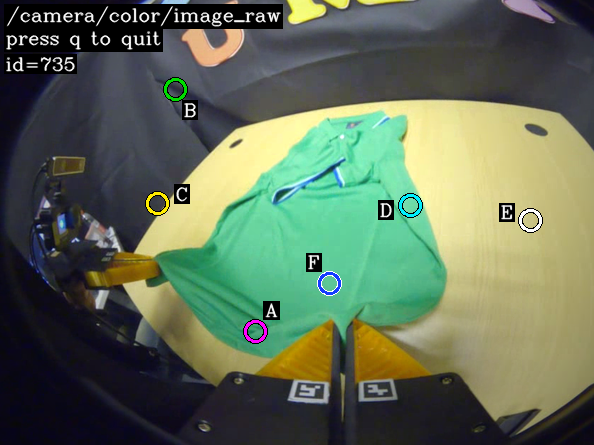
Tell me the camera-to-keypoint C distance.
39.6 inches
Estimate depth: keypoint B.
27.8 inches
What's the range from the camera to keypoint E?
6.2 inches
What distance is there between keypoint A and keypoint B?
40.9 inches
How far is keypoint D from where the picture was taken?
9.9 inches
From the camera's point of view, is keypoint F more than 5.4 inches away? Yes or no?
Yes
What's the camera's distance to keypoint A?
8.4 inches
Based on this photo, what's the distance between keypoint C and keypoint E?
51.5 inches
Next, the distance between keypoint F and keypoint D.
5.7 inches
